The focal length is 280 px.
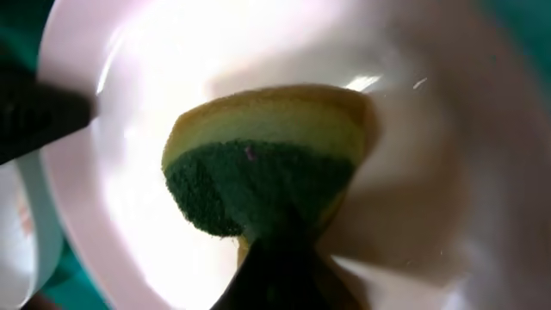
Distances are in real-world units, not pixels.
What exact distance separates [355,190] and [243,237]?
40mm

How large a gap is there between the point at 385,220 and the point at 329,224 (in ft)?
0.058

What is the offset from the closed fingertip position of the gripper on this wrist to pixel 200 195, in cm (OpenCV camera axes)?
(-2.5, -2.0, 0.1)

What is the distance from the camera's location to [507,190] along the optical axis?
2.86 inches

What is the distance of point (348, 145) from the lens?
0.268 feet

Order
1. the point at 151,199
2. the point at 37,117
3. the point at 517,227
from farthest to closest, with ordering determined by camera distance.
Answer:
1. the point at 151,199
2. the point at 37,117
3. the point at 517,227

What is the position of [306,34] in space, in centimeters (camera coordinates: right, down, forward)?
(1.0, -3.5, 8.2)

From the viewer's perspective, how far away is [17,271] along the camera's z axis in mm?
219

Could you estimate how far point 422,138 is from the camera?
0.249 ft

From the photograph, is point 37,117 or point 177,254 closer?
point 37,117

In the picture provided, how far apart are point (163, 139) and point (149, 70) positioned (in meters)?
0.029

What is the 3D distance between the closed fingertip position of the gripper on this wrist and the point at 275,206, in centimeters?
2.1

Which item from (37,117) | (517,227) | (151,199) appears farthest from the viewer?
(151,199)

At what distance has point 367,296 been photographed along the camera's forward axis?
98 millimetres

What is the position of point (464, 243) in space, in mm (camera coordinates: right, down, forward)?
(56, 26, 81)

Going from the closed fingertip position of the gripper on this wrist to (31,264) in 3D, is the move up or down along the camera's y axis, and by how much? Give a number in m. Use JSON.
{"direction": "down", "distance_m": 0.050}

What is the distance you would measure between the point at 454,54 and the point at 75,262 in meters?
0.251

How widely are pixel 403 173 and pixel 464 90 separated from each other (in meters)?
0.026

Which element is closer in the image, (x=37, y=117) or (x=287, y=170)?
(x=287, y=170)

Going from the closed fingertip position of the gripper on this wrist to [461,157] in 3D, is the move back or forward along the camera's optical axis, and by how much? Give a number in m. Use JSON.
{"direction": "back", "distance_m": 0.020}

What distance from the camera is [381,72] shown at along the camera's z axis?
0.075 meters

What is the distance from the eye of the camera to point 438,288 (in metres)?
0.088

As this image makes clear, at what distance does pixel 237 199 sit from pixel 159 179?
0.054 meters

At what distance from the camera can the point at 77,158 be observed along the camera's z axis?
13.5 cm

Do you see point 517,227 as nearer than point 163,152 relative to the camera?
Yes

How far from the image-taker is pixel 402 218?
0.084m

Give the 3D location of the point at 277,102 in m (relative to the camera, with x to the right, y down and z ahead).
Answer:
(0.001, -0.016, 0.086)
